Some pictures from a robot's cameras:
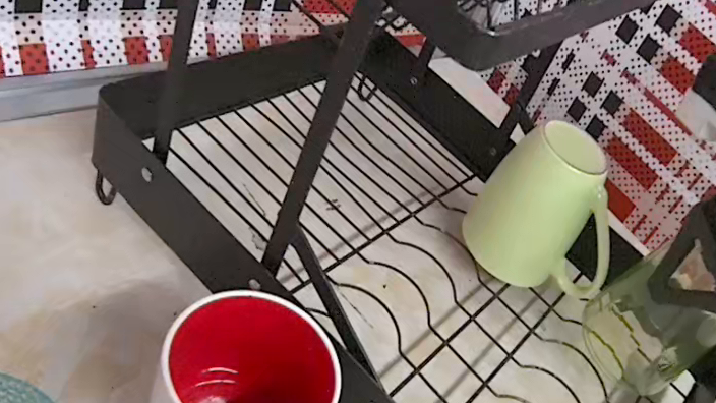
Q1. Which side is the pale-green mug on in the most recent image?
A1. right

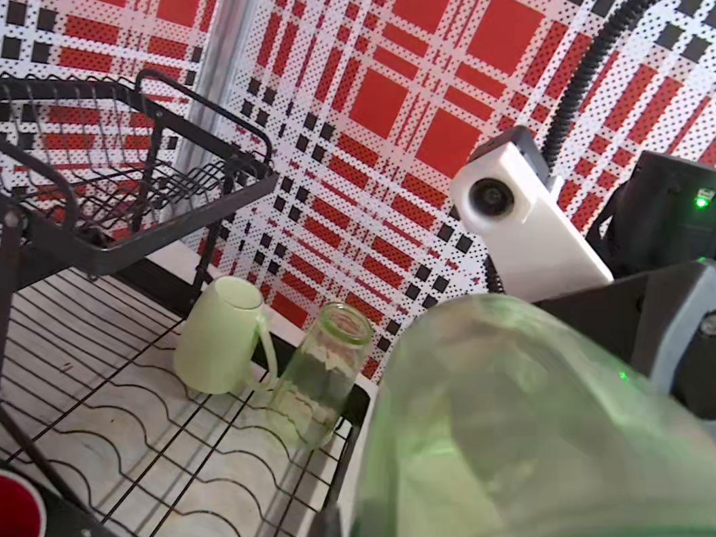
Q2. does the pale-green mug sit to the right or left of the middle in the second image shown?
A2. left

